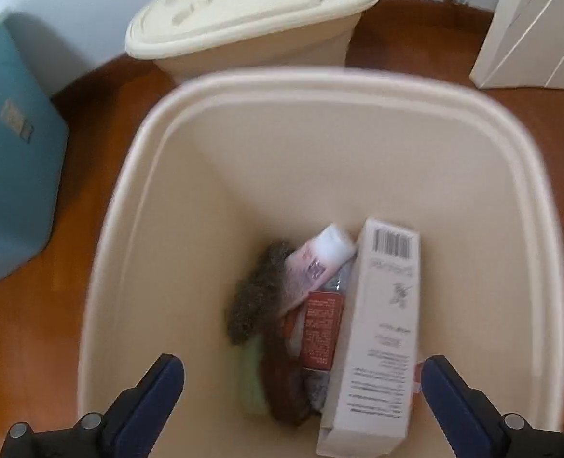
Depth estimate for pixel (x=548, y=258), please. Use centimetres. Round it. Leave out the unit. 9
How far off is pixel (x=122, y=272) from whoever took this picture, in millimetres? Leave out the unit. 117
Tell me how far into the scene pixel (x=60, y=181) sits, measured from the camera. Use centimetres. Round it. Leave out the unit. 48
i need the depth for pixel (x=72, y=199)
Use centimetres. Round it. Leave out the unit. 45
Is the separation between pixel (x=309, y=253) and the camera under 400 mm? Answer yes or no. Yes
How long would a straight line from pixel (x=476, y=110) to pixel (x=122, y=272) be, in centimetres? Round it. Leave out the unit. 17
